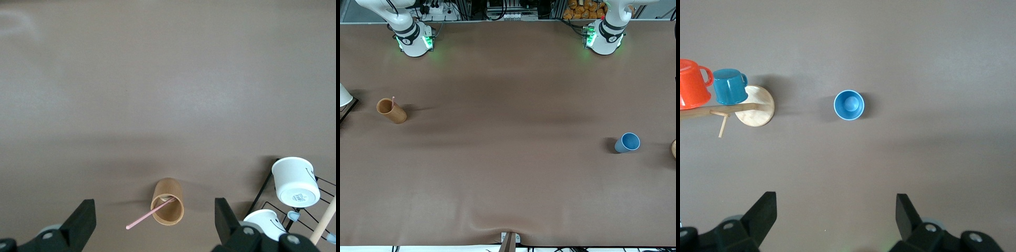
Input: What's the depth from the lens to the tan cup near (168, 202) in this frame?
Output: 52.9 cm.
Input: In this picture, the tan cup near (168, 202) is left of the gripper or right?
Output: Right.
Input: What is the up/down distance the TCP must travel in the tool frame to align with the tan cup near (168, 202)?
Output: 17.9 cm down.
